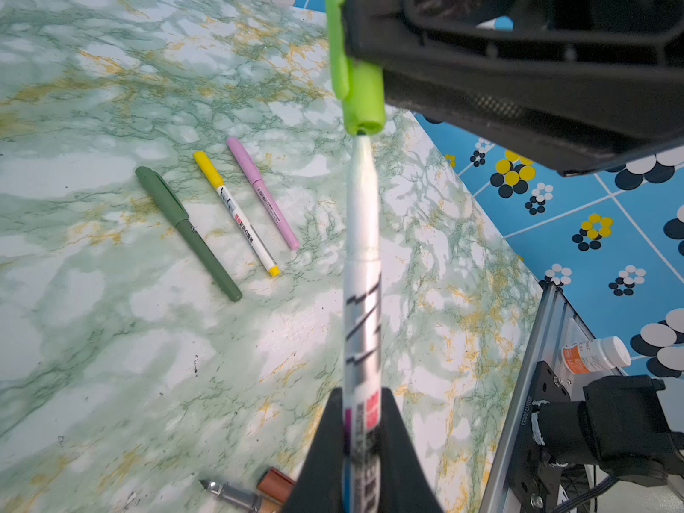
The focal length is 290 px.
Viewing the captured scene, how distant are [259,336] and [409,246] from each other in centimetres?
23.8

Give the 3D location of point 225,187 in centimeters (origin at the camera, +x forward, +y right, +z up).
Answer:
(29.1, -11.5, 6.6)

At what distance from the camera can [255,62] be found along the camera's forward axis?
402mm

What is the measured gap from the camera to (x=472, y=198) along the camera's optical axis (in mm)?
562

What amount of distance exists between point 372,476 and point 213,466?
0.20 meters

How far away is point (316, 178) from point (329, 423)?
32.5 cm

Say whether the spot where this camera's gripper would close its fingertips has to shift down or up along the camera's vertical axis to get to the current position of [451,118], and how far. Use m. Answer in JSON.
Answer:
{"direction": "up", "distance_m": 0.083}

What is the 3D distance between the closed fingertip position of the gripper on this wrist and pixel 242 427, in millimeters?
173

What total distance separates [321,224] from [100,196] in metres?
0.20

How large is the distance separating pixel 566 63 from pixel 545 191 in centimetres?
60.4

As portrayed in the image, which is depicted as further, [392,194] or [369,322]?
[392,194]

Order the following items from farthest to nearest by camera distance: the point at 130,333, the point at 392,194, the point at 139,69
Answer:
the point at 392,194, the point at 139,69, the point at 130,333

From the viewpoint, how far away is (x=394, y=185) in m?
0.45

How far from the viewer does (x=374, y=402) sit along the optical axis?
2.97 inches

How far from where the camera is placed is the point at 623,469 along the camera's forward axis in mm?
291

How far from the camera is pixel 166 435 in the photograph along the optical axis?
0.687 feet

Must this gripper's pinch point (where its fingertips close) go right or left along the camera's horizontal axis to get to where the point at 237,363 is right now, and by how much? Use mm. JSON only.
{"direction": "left", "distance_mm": 89}

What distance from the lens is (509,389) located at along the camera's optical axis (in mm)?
392

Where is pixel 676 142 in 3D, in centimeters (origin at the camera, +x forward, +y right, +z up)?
(6.3, 8.3, 2.6)

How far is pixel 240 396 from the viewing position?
23.8 cm

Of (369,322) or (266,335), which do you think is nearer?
(369,322)

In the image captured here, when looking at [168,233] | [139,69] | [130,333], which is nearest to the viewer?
[130,333]

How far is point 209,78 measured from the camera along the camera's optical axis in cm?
35.0

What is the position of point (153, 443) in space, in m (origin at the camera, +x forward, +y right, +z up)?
(0.205, -0.122, -0.113)

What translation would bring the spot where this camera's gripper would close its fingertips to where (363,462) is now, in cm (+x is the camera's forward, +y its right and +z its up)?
(-3.0, -0.1, 0.2)

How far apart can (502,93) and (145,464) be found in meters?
0.26

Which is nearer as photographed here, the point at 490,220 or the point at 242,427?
the point at 242,427
